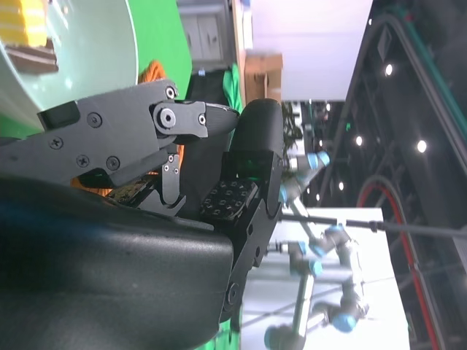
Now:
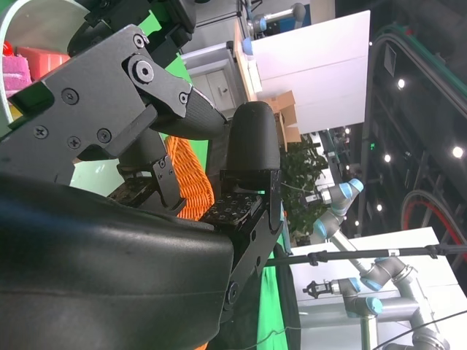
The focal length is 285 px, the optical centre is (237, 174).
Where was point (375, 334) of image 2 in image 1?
[310, 292]
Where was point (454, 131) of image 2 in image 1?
[423, 126]
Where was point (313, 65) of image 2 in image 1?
[308, 32]
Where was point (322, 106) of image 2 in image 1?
[308, 76]
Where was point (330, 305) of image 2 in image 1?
[276, 262]
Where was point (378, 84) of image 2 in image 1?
[367, 65]
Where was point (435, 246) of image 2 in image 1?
[377, 222]
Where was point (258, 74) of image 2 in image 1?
[251, 29]
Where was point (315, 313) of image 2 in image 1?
[262, 268]
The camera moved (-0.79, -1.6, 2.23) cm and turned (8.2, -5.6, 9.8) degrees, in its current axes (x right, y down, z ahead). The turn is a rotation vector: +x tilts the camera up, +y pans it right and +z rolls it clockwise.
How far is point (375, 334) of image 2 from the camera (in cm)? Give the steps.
Match in image 1: (310, 292)
Lens distortion: small
With the camera's turn undone = (310, 292) rotated by (-8.2, 5.6, -9.8) degrees = (372, 330)
Shift in y = 330 - 334 = -4 px, too small to triangulate
Depth ≈ 123.0 cm
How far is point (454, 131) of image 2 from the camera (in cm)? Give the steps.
Match in image 1: (423, 126)
Lens distortion: small
With the camera's turn undone = (423, 126) rotated by (-8.2, 5.6, -9.8) degrees = (452, 130)
Shift in x = 452 - 454 = -2 px, too small to triangulate
Depth ≈ 341.1 cm
